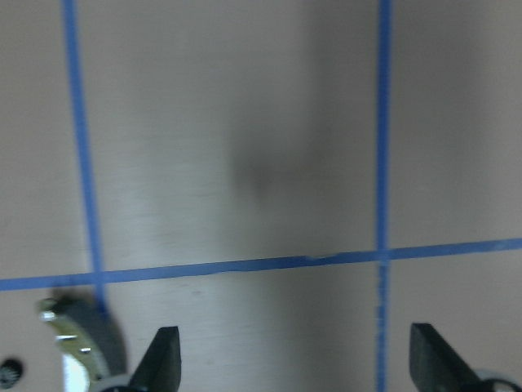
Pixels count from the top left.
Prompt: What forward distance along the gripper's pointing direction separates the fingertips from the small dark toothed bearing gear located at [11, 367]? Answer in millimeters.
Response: Along the tool axis, the small dark toothed bearing gear located at [11, 367] sits beyond the tool tip by 148 millimeters.

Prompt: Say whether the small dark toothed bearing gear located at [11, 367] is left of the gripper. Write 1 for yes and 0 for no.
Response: 1

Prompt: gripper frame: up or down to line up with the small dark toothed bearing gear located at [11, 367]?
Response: To aim directly at the small dark toothed bearing gear located at [11, 367], the end effector must shift, in its own frame, down.

